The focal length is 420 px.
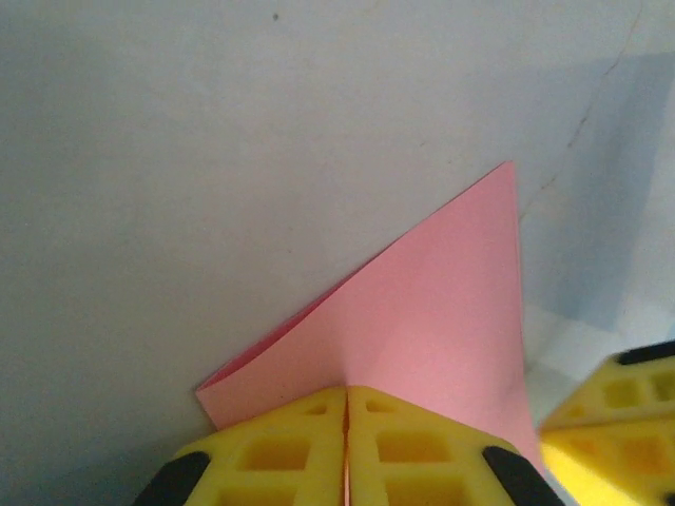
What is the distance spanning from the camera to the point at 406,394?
0.359ft

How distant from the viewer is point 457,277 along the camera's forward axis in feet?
0.361

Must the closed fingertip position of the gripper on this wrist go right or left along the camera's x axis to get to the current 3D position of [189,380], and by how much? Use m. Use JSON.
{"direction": "left", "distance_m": 0.026}

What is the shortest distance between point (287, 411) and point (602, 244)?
0.531 ft

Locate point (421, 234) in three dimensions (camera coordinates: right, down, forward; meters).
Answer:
(0.019, -0.004, 0.096)

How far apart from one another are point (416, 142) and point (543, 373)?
130 mm

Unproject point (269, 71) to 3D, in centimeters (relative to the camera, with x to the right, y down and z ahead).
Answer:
(-1.0, -2.8, 6.3)

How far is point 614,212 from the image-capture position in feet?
0.574

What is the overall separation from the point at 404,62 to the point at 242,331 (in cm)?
5.9

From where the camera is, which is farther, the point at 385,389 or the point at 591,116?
the point at 591,116

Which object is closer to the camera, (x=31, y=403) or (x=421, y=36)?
(x=31, y=403)

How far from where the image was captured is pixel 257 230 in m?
0.069

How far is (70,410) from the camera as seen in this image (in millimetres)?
57

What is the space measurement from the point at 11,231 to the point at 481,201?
9.8cm

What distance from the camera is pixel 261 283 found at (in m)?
0.072

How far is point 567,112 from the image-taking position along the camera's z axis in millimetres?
127

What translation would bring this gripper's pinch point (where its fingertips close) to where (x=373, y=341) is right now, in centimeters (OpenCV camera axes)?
(0.7, -1.5, 0.1)

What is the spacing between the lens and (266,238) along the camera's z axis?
0.070 meters

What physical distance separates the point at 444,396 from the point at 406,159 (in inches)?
2.89

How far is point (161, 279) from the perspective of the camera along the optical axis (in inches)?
2.39

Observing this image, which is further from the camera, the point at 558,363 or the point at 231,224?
the point at 558,363

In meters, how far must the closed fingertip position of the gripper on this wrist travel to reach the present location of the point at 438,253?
0.042

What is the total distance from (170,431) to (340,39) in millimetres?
71

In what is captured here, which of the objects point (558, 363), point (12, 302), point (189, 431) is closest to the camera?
point (12, 302)

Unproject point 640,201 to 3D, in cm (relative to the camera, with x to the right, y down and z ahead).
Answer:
(14.3, -2.4, 19.5)

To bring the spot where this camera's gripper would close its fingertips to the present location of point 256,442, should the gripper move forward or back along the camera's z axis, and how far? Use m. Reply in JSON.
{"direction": "back", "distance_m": 0.024}

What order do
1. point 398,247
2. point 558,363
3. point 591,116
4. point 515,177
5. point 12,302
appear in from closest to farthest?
point 12,302 < point 398,247 < point 515,177 < point 591,116 < point 558,363
